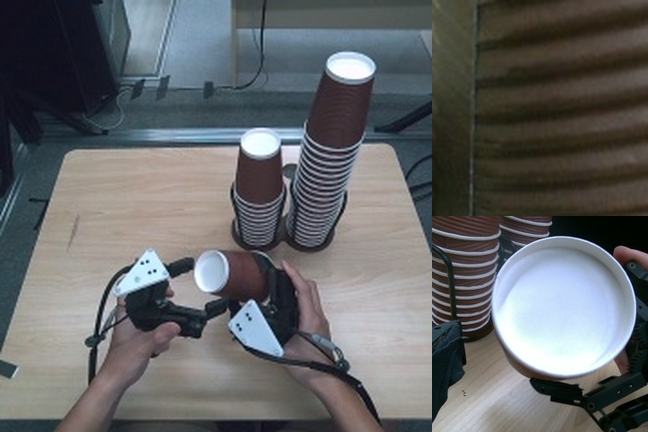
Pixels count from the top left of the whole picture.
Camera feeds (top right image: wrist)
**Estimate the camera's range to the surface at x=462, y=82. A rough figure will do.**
6 cm

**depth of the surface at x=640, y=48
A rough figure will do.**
5 cm

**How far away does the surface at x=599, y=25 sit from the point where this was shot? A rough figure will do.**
5 cm

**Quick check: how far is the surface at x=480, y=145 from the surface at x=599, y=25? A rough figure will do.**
2 cm

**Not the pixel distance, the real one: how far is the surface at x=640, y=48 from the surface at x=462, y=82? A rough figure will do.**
2 cm

